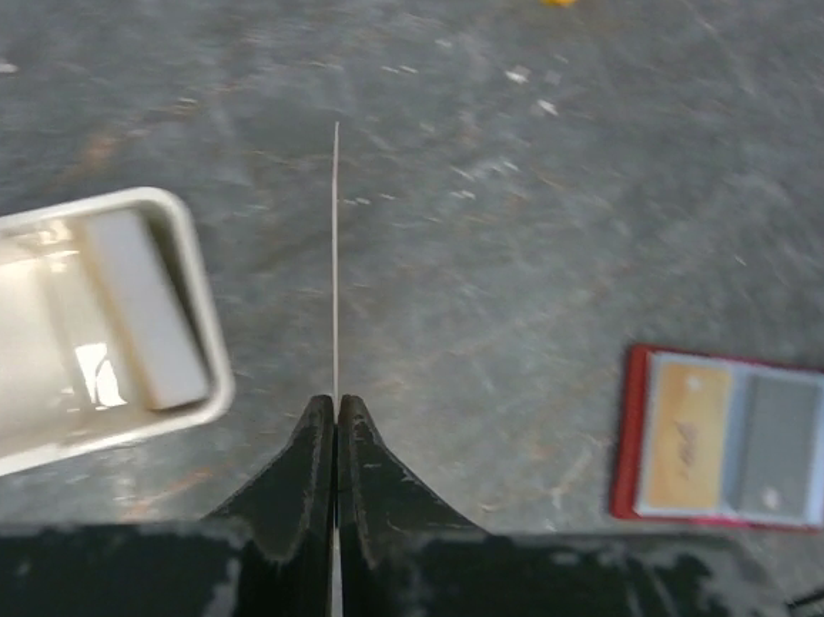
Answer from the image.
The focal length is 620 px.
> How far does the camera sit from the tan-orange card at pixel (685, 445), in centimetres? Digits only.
36.6
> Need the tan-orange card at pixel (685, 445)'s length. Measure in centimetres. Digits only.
8.7
